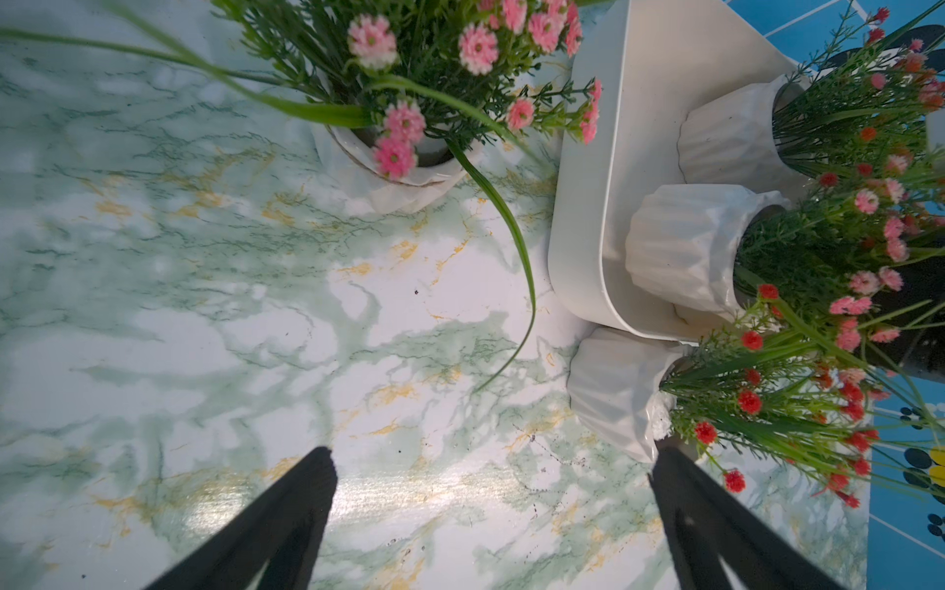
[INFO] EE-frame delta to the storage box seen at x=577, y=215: right 63 mm, up 20 mm, forward 164 mm
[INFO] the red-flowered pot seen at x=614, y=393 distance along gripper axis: 116 mm
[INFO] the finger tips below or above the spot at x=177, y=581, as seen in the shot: above
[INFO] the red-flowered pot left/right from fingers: right 92 mm
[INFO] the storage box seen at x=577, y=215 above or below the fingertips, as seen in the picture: above
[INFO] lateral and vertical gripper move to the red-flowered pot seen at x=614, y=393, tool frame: right 92 mm, down 90 mm
